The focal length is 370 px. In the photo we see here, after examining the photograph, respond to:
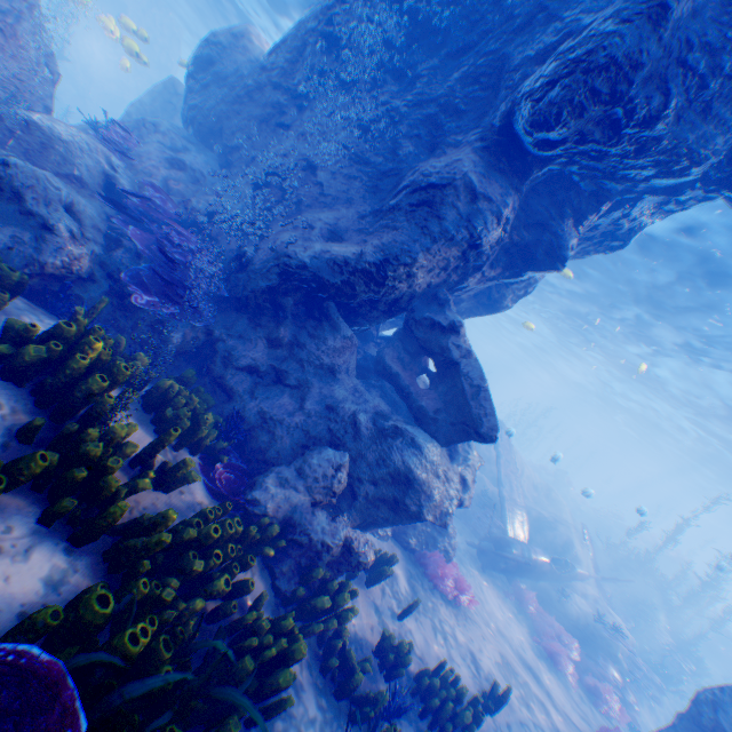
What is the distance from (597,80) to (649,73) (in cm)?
63

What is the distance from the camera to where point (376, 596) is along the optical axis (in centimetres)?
725

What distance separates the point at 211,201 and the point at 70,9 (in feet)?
118

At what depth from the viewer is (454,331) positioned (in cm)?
718

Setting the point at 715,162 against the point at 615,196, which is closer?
the point at 715,162

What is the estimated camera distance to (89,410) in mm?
3707

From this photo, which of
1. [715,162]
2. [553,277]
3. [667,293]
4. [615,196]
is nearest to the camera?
[715,162]

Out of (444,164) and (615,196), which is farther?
(615,196)

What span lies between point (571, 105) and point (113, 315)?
7939 mm

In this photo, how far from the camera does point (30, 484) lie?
318cm

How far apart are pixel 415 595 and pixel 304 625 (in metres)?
3.87

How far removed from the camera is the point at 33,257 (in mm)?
5082

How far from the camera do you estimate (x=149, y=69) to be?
32.9 m

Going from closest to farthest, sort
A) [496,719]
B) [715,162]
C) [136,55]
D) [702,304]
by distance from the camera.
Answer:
[715,162], [496,719], [136,55], [702,304]

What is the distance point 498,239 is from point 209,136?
9.27m

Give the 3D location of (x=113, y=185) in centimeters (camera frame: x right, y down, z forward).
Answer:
(-537, -384, 780)

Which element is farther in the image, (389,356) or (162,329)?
(389,356)

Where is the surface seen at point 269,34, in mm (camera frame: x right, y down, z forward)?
(-5756, -19719, 21797)

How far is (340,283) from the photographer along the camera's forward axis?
665cm

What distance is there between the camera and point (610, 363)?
96.4ft

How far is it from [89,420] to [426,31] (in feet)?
30.9

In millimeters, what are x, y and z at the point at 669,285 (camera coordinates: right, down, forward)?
(12601, -3346, 15188)

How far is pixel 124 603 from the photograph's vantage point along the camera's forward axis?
2.85 metres
